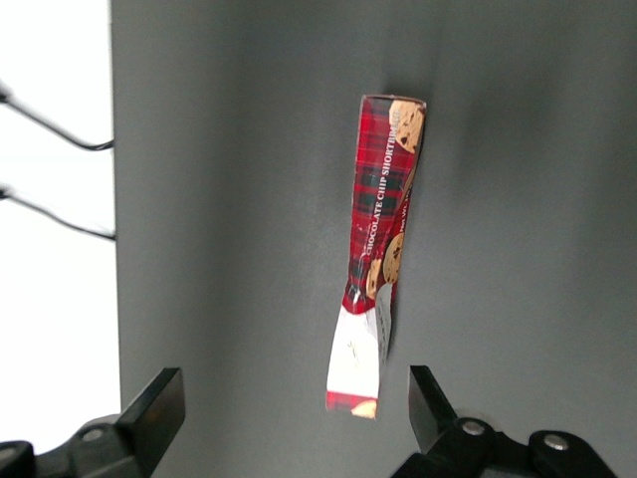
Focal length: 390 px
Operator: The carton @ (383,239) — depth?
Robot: 25.8 cm
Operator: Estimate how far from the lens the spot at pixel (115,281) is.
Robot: 40.6 cm
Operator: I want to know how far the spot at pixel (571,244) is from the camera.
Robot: 31.4 cm
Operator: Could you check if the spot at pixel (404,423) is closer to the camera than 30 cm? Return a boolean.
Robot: false
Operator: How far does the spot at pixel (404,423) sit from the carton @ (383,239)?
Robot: 22.7 cm
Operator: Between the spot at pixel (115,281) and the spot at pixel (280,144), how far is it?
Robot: 23.2 cm
